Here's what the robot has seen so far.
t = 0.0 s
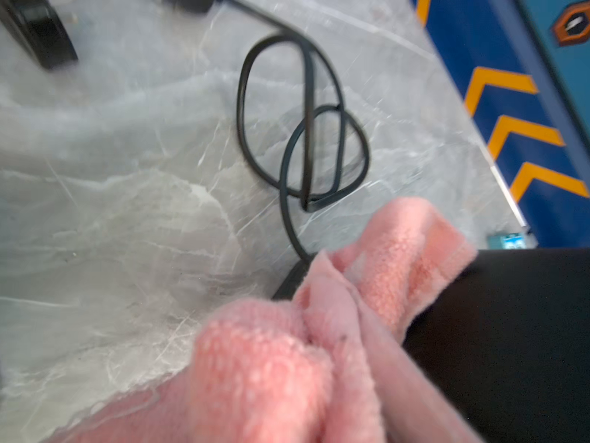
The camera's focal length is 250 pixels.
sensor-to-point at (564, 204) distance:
39.9cm
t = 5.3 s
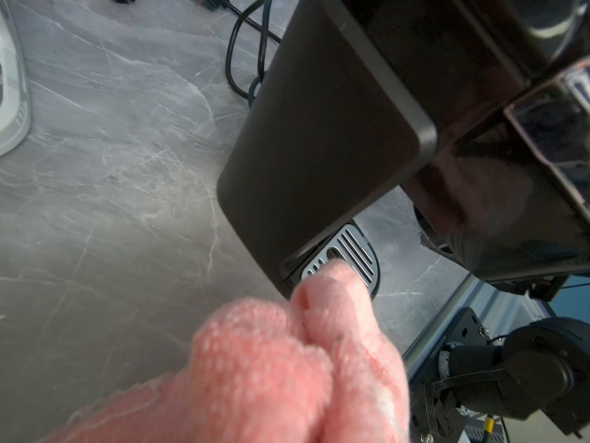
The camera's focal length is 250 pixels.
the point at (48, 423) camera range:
15.1cm
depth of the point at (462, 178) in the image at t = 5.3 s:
11.1cm
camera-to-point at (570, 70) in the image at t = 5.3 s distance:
7.4cm
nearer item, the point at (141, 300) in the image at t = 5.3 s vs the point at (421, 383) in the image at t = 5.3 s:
the point at (421, 383) in the image at t = 5.3 s
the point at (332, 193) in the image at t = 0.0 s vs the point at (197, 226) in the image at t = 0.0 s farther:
the point at (332, 193) in the image at t = 0.0 s
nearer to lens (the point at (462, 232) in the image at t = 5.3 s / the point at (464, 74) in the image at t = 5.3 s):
the point at (464, 74) in the image at t = 5.3 s
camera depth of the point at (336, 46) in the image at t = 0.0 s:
28.5cm
